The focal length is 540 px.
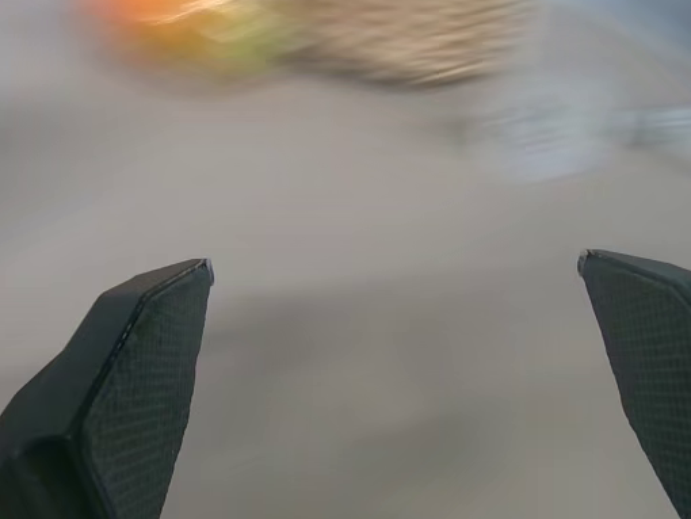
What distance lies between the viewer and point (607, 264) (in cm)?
9.5

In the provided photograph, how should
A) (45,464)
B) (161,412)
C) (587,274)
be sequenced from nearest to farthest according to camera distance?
(45,464) < (161,412) < (587,274)

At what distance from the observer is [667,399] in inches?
2.98

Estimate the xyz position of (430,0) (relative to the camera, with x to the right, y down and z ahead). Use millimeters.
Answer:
(52, -158, 320)

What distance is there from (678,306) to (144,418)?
0.246ft

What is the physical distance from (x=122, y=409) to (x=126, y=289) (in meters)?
0.02

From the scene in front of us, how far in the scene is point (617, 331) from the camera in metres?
0.09

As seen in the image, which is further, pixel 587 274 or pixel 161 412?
pixel 587 274

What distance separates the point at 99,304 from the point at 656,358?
0.08 metres

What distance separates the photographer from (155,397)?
0.08 m

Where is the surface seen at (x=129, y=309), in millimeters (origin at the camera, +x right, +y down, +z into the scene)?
(-29, 7, 72)

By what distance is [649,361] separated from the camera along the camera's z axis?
8.1cm

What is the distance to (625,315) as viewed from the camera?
8.9 cm

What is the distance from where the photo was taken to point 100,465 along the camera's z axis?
2.42 inches

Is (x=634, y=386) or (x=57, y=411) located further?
(x=634, y=386)

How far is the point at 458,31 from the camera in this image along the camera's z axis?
1.085 ft

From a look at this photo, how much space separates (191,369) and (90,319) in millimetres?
24

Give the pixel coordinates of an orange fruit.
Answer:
[163, 3]
